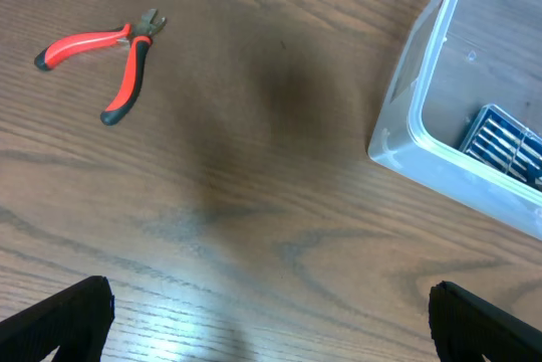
Is the left half of the image free of the part of the container seen at <498, 51>?
yes
To move the red pliers seen at <79, 43> farther from the middle of the picture, which way would it have to go, left or right?
left
